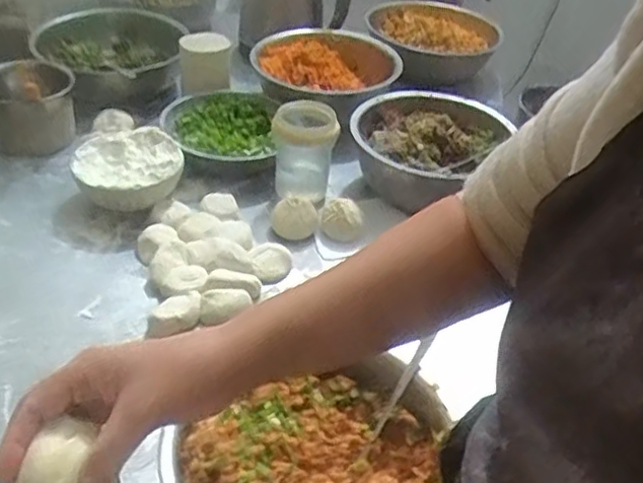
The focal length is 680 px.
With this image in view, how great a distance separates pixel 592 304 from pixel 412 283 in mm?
195

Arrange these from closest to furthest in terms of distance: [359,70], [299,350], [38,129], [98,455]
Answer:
[98,455] < [299,350] < [38,129] < [359,70]

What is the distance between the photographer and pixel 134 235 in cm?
86.9

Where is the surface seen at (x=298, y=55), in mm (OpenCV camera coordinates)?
(-38, -310, 1138)

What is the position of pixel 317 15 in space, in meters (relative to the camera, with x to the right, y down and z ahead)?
(-0.006, -0.389, 1.177)

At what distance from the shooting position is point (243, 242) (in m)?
0.841

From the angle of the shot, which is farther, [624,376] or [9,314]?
[9,314]

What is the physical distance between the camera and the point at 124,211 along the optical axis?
885 millimetres

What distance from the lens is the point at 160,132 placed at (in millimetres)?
959

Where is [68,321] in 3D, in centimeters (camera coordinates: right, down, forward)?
(-28.1, 8.8, 75.8)

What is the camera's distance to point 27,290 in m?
0.792

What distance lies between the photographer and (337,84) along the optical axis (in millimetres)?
1162

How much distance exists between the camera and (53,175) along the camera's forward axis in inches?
36.95

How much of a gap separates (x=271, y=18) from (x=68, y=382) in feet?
3.182

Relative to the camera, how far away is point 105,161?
0.885 metres

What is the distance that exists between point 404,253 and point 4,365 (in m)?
0.464

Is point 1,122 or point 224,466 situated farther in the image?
point 1,122

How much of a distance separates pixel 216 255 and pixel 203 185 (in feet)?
0.513

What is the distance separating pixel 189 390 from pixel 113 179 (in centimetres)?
52.3

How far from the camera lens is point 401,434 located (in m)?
0.603

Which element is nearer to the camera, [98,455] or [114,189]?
[98,455]

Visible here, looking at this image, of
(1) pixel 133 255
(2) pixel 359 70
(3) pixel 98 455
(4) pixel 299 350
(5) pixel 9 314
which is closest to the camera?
(3) pixel 98 455

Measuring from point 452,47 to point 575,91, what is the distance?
3.049ft
